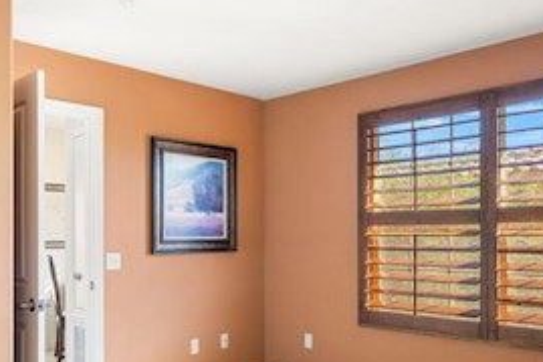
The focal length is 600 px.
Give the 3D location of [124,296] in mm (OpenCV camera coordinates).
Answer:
(-1063, 829, 4160)

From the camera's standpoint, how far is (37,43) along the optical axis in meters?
3.79

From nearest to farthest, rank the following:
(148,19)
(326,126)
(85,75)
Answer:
(148,19) < (85,75) < (326,126)

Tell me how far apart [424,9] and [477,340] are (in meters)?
2.06

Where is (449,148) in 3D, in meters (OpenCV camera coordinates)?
(1.17, -0.19, 4.20)

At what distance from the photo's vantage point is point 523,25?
378 cm

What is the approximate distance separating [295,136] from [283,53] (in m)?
1.11

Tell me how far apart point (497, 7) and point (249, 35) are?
1.37 meters

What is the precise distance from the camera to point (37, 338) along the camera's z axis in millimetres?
2843

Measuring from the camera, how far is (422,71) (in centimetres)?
442

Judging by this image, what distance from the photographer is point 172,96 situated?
465 centimetres

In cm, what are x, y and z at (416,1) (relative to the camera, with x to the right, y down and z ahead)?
(74, -91, 335)

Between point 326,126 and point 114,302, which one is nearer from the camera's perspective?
point 114,302

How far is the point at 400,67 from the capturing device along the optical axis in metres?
4.55

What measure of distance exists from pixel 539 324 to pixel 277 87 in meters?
2.63

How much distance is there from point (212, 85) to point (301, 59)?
0.93 m

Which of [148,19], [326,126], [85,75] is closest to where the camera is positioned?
[148,19]

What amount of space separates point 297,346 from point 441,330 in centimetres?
133

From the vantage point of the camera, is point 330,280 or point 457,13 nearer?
point 457,13

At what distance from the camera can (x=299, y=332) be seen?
16.3 ft

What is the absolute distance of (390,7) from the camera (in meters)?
3.43

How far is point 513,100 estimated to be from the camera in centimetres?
393

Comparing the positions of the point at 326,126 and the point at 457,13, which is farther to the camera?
the point at 326,126
